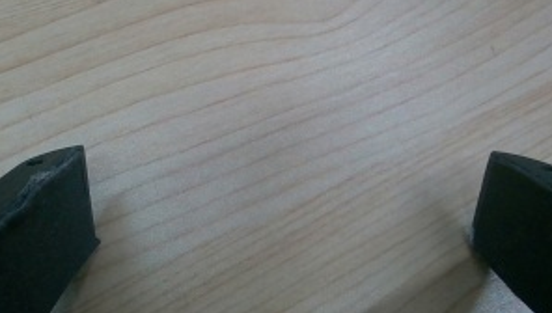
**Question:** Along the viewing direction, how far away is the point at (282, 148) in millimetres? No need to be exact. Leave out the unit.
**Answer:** 109

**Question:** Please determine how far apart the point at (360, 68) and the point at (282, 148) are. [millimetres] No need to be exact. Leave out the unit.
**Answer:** 36

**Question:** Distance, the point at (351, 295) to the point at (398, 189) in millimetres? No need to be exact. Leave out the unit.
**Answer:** 30

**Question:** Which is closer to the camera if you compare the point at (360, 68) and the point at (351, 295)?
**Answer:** point at (351, 295)

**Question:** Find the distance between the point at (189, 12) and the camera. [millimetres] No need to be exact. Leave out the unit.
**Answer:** 125

